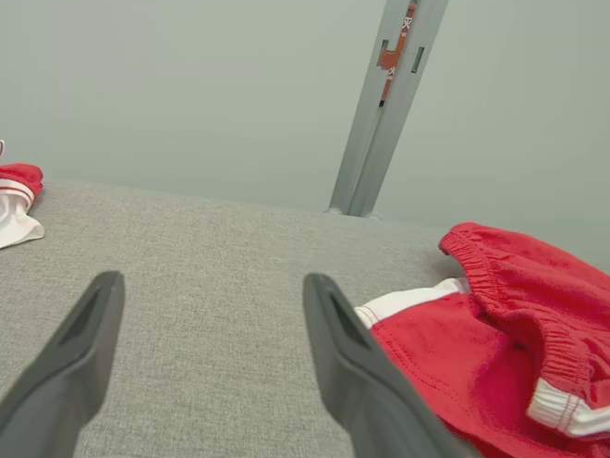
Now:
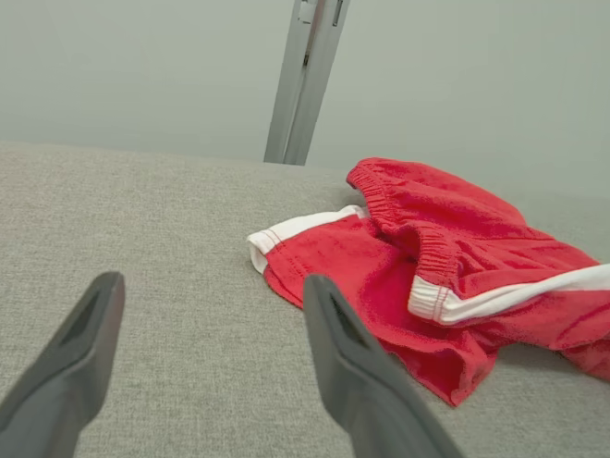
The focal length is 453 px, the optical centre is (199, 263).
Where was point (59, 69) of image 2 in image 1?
[132, 108]
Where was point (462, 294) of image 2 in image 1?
[593, 404]
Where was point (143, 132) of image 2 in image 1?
[209, 171]
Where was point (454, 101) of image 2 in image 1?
[539, 152]
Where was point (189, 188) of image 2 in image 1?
[269, 245]
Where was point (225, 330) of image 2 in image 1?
[320, 422]
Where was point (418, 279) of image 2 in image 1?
[543, 383]
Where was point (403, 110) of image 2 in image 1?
[483, 159]
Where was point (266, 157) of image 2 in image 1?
[333, 201]
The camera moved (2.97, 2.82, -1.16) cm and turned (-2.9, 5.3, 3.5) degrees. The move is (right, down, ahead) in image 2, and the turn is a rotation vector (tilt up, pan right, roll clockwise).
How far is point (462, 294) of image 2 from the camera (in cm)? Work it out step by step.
Same point in image 1: (593, 404)
Lens distortion: too large to triangulate
Estimated depth ≈ 23.4 cm
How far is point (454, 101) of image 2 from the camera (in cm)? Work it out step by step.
Same point in image 1: (539, 152)
Lens distortion: too large to triangulate
Estimated depth ≈ 72.4 cm
